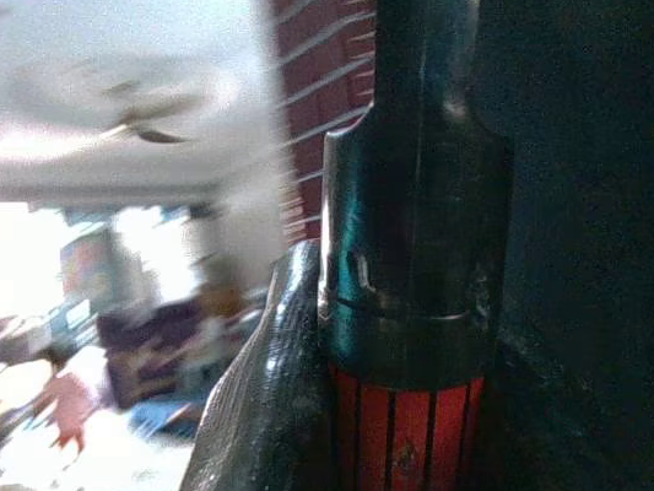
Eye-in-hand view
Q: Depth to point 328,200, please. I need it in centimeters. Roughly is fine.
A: 6
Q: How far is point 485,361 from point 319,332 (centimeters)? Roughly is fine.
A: 2
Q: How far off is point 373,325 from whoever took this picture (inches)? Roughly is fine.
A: 2
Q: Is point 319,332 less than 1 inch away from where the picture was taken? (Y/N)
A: N
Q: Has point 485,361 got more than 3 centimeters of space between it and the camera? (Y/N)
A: Y
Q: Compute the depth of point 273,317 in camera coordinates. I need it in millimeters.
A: 68
